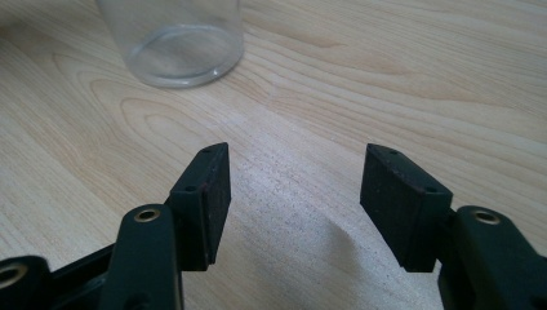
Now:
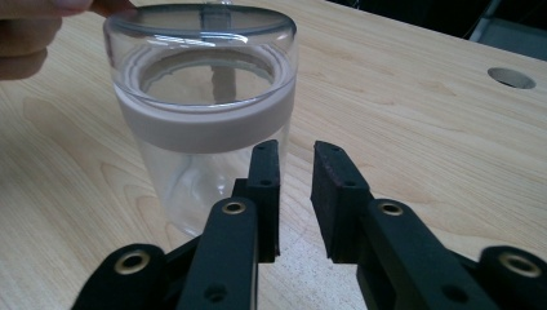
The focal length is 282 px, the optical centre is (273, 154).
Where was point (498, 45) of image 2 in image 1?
out of view
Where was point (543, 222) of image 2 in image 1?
[524, 86]
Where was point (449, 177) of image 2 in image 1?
[428, 52]
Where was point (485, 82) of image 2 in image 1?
out of view
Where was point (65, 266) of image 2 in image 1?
[14, 139]
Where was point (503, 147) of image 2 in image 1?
[492, 24]
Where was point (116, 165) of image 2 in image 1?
[69, 55]
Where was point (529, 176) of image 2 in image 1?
[517, 47]
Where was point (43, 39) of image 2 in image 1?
out of view
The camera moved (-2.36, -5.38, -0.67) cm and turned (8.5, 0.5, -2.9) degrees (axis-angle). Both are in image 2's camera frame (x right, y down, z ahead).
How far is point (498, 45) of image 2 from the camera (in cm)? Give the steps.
Match in image 1: out of view, so can't triangulate
Depth ≈ 128.4 cm
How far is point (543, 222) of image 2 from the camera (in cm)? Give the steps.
Match in image 1: (524, 86)
Lens distortion: small
With the camera's turn undone = (524, 86) rotated by (-8.5, -0.5, 2.9) degrees = (516, 142)
Disparity in y = 142 - 222 = -80 px
Pixels from centre = 142 - 154 = -12 px
Depth = (focal length × move down - pixels from centre × move ahead) / disparity = (282 × (-5.38) - (-12) × (-0.67)) / (-80) = (-1517.16 - 8.04) / (-80) = -1525.2 / (-80) = 19.1 cm
